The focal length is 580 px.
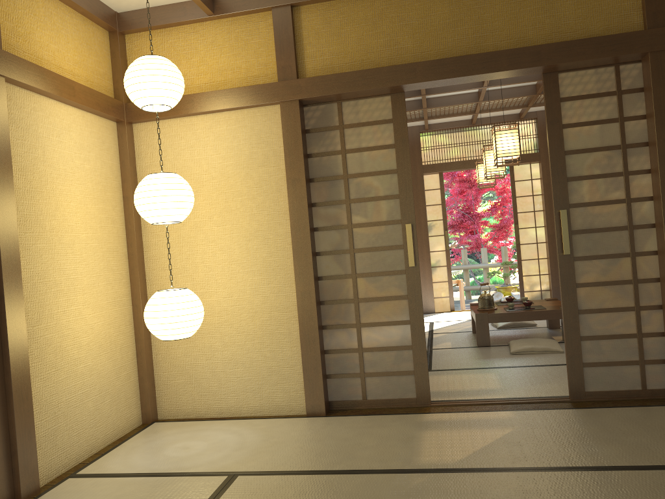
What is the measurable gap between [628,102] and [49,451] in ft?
13.7

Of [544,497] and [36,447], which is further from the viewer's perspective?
[36,447]

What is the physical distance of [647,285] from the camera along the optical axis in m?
3.83

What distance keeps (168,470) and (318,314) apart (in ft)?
4.67

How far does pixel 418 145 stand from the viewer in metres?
9.14

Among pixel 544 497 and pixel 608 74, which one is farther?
pixel 608 74

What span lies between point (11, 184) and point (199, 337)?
5.64 feet

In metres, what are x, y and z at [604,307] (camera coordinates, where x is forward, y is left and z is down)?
(3.88, -1.83, 0.39)

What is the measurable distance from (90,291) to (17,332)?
76cm

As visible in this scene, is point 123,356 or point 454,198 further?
point 454,198

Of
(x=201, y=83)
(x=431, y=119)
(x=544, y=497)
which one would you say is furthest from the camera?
(x=431, y=119)

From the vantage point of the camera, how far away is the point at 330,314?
422 centimetres

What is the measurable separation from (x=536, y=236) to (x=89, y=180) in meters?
7.09

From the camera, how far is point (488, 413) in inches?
148

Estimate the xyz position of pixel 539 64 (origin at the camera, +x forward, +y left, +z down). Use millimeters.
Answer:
(3733, -1345, -1198)

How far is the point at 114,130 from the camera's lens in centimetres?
421

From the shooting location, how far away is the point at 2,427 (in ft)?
9.57

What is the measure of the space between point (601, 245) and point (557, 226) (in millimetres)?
308

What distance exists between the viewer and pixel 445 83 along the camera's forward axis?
395 centimetres

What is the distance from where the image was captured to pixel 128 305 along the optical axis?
4.20 m

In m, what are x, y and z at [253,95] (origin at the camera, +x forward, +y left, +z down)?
(4.08, 0.56, -1.09)

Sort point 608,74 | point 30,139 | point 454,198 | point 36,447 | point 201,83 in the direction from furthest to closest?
point 454,198, point 201,83, point 608,74, point 30,139, point 36,447

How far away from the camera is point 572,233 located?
3901 millimetres
